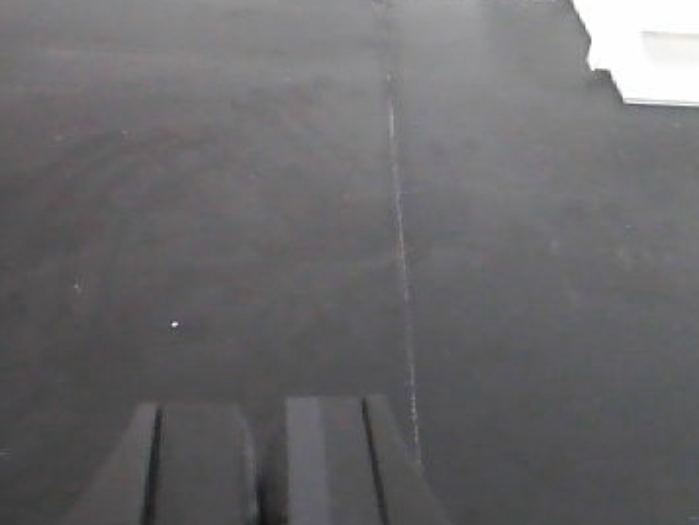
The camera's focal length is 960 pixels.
I need to know: is the spot at pixel (519, 263) nearer the camera than the spot at pixel (508, 87) is? (yes/no)

yes

depth from camera for the spot at pixel (609, 324)
Use m. Round it. Leave out the unit.

0.41

Tell me if the spot at pixel (49, 65) is nearer to the camera than 0.8 m. (yes/no)

yes

what depth is the spot at pixel (425, 67) at
Use m. Round it. Leave out the unit.

0.62

Work out how far the spot at pixel (398, 263) is from the camera's viewpoint. Use m. Round it. Leave out the unit.

0.43

How far is it from the spot at pixel (49, 65) over to the spot at pixel (398, 263)? Use m. Round it. Leave out the unit.

0.29

depth of the spot at pixel (574, 524)
Use m. Round it. Leave out the unit.

0.32

